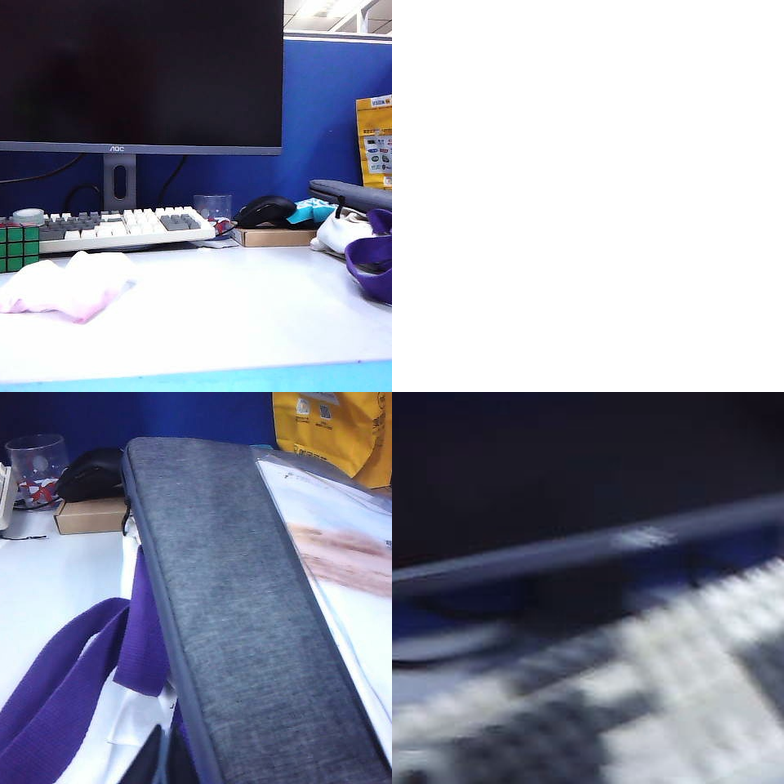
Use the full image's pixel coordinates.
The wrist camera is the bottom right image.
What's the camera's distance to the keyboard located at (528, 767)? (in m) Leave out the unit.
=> 0.471
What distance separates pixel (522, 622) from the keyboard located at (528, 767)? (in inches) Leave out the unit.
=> 5.8
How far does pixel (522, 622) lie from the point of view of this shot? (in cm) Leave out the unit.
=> 59.4
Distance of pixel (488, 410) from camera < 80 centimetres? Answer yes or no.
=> Yes
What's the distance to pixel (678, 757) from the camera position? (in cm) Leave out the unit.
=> 47.2
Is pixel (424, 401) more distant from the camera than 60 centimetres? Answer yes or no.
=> No
